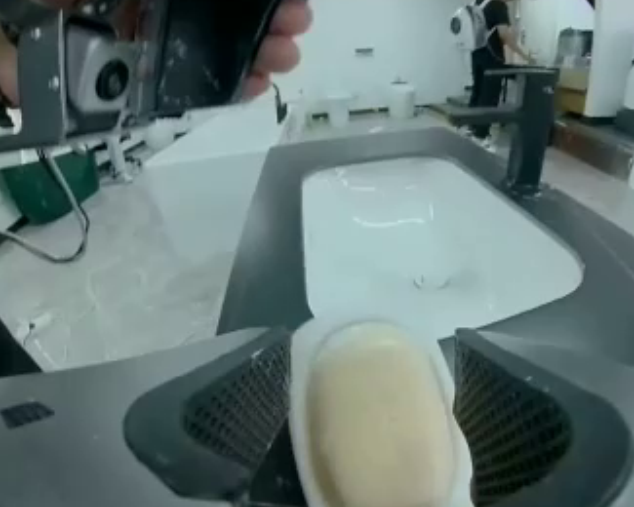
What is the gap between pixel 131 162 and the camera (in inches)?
117.58

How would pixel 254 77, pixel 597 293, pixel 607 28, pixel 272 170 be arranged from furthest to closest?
pixel 607 28, pixel 272 170, pixel 597 293, pixel 254 77

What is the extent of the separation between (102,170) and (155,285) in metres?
2.350

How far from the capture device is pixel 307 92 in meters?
4.058

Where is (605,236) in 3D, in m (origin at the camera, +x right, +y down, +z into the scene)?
(0.340, -0.002, 0.254)

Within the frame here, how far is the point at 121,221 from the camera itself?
7.371 feet

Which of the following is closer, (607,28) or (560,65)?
(607,28)

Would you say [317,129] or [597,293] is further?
[317,129]

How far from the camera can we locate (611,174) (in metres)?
1.637

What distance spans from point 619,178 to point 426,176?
2.490 meters

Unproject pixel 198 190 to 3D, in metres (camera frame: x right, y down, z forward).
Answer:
(-0.698, -0.346, 1.666)

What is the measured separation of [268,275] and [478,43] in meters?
2.896

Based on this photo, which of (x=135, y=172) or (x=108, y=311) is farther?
(x=135, y=172)

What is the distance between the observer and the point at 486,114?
323 millimetres

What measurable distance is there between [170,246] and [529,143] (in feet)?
6.580

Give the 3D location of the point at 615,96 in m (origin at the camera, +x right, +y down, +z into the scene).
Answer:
(2.776, -1.341, 1.628)

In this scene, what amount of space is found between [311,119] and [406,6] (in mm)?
2262

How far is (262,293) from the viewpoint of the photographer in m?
0.301

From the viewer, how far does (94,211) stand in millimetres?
2472

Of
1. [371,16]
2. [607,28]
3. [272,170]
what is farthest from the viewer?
[371,16]

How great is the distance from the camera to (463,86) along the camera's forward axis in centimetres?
387.4

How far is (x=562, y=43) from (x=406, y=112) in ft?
7.851

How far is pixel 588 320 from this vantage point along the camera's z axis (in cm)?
19.2
